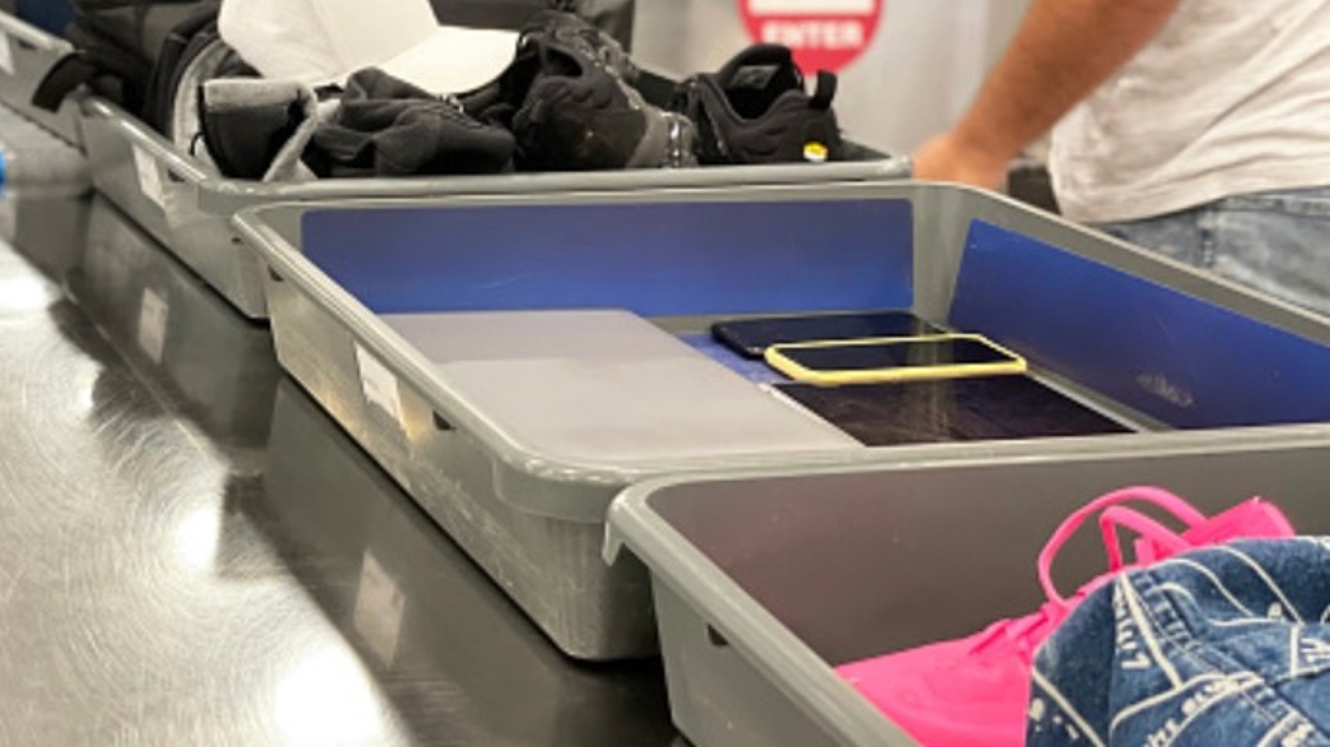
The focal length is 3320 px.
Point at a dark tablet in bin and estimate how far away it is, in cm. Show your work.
Location: (950, 410)
Edge pixels: (776, 387), (1128, 429)
Span in pixels = √((1128 − 776)² + (429 − 387)²) = 354 px
Real span ≈ 20.7 cm
Depth = focal length × real span / span in pixels = 3320 × 20.7 / 354 = 194.1 cm
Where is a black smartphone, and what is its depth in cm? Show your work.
Location: (817, 329)
Edge pixels: (713, 336), (942, 329)
Span in pixels = √((942 − 713)² + (336 − 329)²) = 229 px
Real span ≈ 14.6 cm
Depth = focal length × real span / span in pixels = 3320 × 14.6 / 229 = 211.7 cm
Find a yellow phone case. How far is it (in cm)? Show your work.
Location: (892, 371)
Edge pixels: (769, 363), (1025, 361)
Span in pixels = √((1025 − 769)² + (363 − 361)²) = 256 px
Real span ≈ 15.5 cm
Depth = focal length × real span / span in pixels = 3320 × 15.5 / 256 = 201.0 cm
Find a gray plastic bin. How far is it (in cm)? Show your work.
Location: (215, 201)
Edge pixels: (99, 190), (910, 172)
Span in pixels = √((910 − 99)² + (190 − 172)²) = 811 px
Real span ≈ 54.7 cm
Depth = focal length × real span / span in pixels = 3320 × 54.7 / 811 = 223.9 cm
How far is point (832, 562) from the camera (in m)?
1.559
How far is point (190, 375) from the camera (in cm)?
205.5
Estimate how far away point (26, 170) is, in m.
2.606
